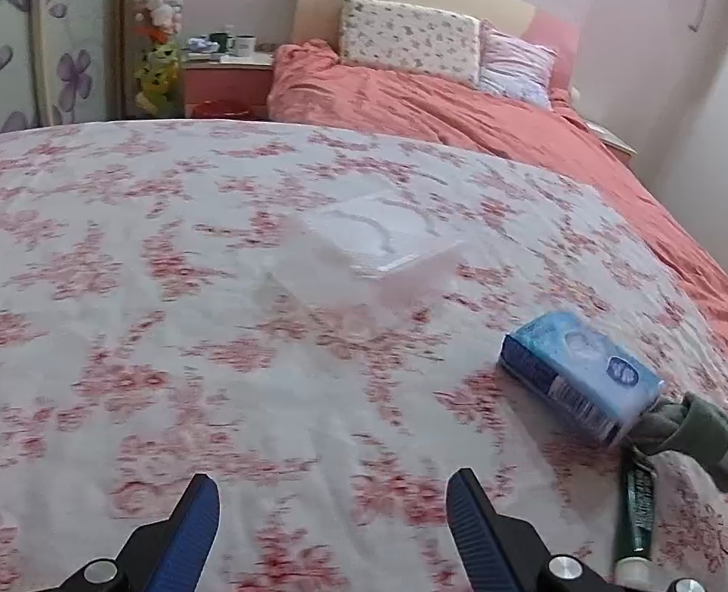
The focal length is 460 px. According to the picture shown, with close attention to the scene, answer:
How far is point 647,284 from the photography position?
335 millimetres

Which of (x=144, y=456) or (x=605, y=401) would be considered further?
(x=605, y=401)

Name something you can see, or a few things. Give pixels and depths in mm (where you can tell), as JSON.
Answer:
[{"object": "blue tissue pack", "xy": [580, 372], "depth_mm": 184}, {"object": "dark green tube", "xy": [635, 514], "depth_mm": 154}, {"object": "clear plastic container", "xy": [374, 247]}, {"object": "sock", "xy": [698, 423], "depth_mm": 157}, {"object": "floral tablecloth", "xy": [40, 344], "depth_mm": 169}]

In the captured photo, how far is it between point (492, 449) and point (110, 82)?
2.439m

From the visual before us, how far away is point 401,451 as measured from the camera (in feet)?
0.553

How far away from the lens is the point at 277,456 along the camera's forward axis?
0.512 ft

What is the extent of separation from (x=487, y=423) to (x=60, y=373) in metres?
0.186

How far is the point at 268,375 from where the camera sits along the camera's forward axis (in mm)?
184

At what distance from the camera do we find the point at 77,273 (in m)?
0.208

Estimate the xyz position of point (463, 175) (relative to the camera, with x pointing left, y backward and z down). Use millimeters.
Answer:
(-90, -400, -111)

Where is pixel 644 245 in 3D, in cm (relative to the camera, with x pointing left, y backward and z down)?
(-28.3, -39.8, -6.1)

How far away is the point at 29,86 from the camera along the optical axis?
1.150 meters

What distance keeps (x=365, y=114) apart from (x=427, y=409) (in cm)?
128.9

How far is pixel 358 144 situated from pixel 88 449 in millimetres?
346

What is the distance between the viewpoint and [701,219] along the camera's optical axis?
7.882 ft

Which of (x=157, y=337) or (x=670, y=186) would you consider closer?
(x=157, y=337)

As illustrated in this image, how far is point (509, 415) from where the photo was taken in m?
0.194

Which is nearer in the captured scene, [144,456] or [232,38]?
[144,456]
